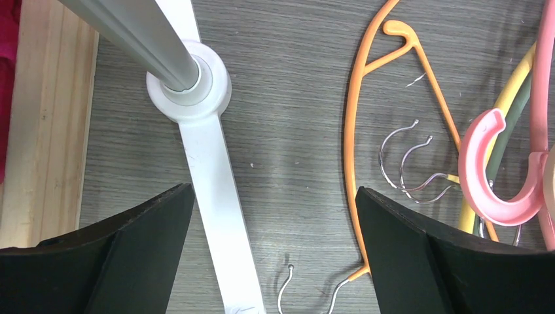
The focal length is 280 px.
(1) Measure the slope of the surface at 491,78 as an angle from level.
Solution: 0°
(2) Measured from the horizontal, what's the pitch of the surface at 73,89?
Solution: 89°
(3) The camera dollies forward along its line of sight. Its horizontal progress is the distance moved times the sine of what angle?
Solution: 6°
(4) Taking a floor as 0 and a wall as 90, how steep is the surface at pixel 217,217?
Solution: 7°
